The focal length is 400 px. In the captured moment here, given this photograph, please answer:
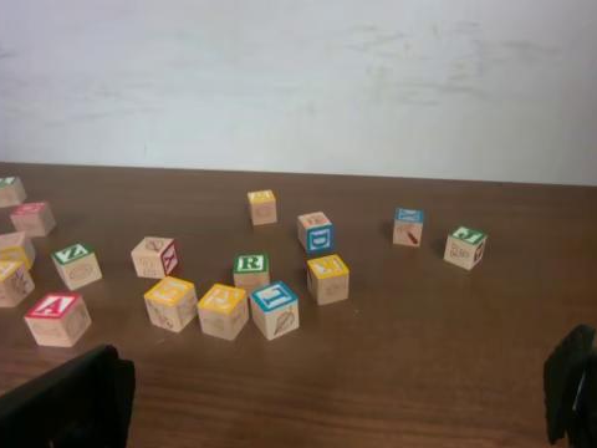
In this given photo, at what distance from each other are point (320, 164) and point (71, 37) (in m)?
0.41

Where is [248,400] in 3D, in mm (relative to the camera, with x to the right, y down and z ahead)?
(-35, 124, 286)

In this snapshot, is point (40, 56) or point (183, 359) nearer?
point (183, 359)

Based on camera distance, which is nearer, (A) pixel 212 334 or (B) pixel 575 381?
(B) pixel 575 381

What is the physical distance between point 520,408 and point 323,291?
0.581ft

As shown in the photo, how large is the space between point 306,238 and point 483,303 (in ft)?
0.62

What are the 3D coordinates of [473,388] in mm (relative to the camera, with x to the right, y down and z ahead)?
(129, 121, 289)

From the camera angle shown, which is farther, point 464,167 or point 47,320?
point 464,167

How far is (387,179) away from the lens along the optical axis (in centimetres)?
62.6

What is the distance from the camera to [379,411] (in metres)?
0.27

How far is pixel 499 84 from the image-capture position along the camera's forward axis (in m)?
0.55

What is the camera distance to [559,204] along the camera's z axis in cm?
54.3

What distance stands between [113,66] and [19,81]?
162 mm

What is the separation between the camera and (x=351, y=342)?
0.33 m

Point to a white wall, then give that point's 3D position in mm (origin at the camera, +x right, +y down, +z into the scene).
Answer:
(323,86), at (38, -199, 583)

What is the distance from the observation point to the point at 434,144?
60.3 cm

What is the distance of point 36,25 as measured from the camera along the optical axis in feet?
1.96

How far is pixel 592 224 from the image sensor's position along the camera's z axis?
49.3 cm
